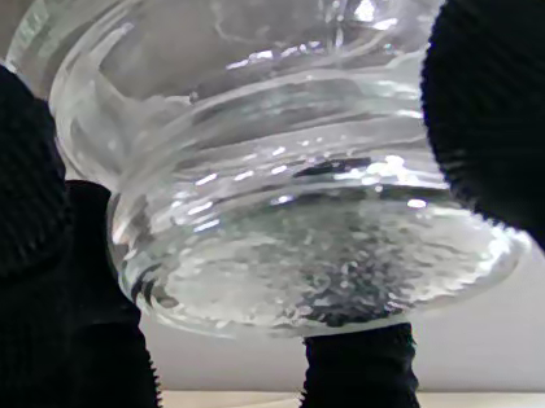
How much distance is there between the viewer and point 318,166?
0.092 metres

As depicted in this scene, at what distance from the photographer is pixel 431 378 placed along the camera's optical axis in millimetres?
389

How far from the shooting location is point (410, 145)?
9.5 centimetres

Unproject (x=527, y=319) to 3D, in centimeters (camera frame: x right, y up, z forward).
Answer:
(9.6, -4.5, 31.6)

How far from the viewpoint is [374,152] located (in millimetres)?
94

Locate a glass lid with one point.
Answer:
(296, 130)

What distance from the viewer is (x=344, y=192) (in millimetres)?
93

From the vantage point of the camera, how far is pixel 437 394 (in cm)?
41.5

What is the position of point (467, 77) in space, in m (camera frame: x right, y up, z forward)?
(0.019, 0.013, 0.078)

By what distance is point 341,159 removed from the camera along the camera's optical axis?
0.305 ft

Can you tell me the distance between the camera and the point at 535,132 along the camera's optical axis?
0.074m
